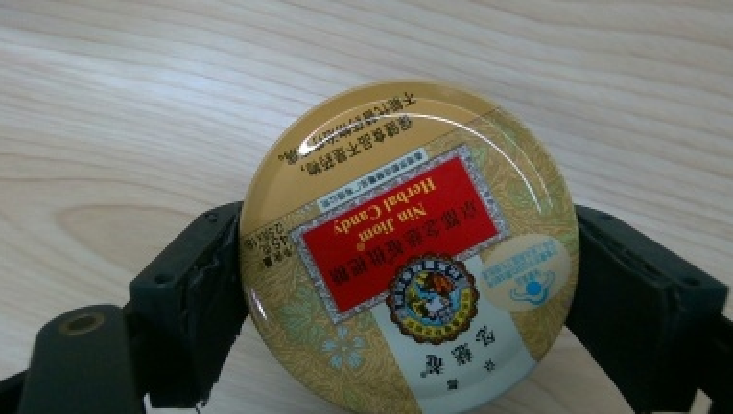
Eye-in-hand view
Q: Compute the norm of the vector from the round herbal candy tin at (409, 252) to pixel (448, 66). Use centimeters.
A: About 8.4 cm
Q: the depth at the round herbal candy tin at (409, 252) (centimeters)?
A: About 7.5 cm
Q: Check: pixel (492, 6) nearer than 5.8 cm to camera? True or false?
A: False
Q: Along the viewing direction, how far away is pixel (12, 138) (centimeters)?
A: About 13.2 cm
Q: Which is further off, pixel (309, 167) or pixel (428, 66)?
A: Pixel (428, 66)
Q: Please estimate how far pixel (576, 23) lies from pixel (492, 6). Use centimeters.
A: About 2.9 cm
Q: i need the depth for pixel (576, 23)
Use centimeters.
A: About 13.8 cm
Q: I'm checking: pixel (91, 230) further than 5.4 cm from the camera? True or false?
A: True
